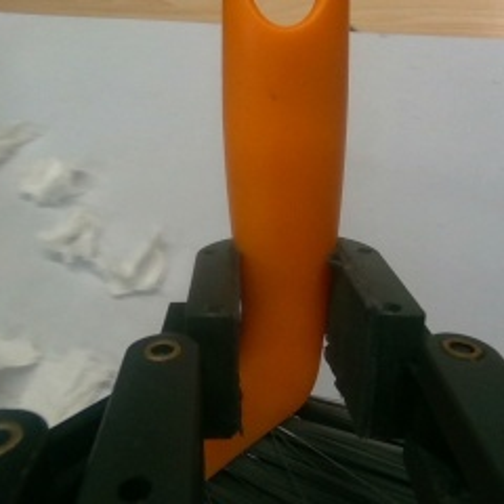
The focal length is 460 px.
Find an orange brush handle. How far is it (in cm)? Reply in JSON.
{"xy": [284, 64], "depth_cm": 7.9}
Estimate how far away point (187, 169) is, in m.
0.281
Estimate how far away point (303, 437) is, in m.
0.177
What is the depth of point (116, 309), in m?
0.238
